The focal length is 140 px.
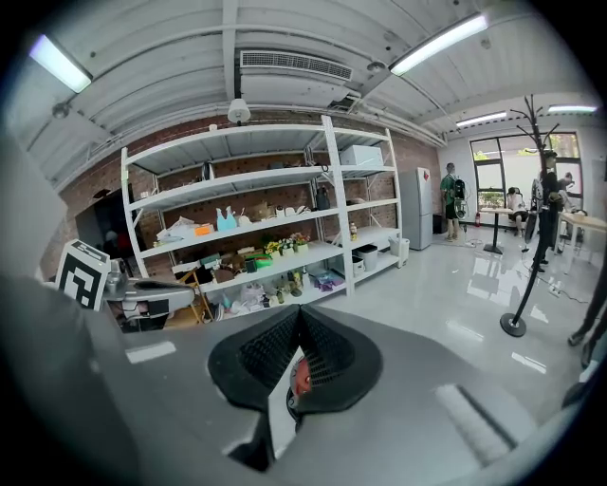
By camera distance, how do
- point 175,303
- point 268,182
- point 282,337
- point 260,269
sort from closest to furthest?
1. point 282,337
2. point 175,303
3. point 260,269
4. point 268,182

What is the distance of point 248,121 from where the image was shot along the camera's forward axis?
144.1cm

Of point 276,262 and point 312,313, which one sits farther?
point 276,262

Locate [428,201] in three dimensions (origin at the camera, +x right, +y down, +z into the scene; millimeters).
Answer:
(2248, -731, 2004)

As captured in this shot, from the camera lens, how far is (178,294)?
0.517 ft

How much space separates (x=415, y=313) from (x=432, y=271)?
3.047 feet

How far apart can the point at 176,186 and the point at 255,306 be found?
162.8 centimetres

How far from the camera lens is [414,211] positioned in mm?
2051

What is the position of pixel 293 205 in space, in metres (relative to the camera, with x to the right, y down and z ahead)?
(-0.101, -0.485, 1.821)

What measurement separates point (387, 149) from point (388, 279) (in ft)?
7.83

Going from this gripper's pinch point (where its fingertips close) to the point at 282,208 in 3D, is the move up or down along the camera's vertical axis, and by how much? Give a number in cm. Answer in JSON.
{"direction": "up", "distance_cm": 36.4}

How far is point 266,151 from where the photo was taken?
1.53 metres

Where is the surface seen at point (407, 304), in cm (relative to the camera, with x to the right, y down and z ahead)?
(104.7, 60.6, 116.6)

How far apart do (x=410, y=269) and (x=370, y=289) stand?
2.511 ft

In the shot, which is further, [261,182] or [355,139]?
[355,139]

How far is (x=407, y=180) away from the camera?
2.02 m

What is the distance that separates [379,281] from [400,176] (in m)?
1.90

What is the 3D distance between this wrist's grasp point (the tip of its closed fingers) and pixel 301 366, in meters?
0.65

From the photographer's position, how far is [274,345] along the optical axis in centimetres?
8.4

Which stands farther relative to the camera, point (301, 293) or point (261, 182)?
point (301, 293)

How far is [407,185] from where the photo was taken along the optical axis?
2048mm

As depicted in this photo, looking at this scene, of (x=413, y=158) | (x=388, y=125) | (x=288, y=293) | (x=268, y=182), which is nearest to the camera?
(x=268, y=182)

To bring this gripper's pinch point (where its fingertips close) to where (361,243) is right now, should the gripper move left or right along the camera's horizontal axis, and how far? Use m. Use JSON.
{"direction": "right", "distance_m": 0.673}

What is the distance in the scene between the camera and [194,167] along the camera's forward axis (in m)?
1.33

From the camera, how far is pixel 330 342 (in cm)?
7.7

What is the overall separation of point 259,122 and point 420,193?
2.63 meters

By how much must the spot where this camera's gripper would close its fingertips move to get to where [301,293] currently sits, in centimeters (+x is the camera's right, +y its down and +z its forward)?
(0.5, 48.3, 135.6)
